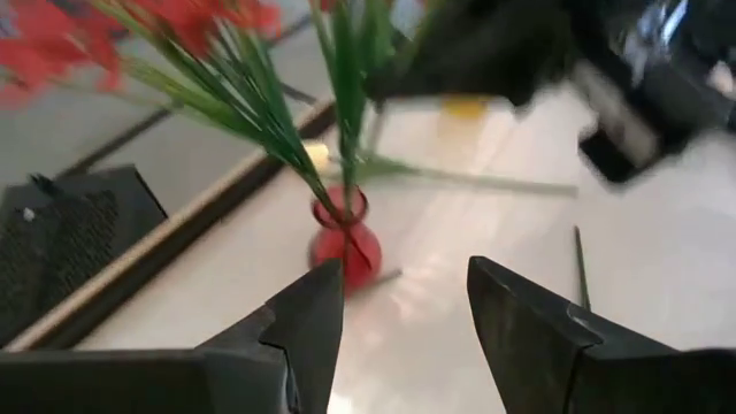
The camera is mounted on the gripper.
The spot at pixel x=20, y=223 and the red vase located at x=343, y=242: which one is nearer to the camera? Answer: the red vase located at x=343, y=242
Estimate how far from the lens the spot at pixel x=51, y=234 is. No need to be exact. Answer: around 0.69 m
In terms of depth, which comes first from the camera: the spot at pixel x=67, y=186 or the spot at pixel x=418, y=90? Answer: the spot at pixel x=418, y=90
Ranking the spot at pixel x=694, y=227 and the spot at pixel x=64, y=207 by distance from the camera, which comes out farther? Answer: the spot at pixel x=64, y=207
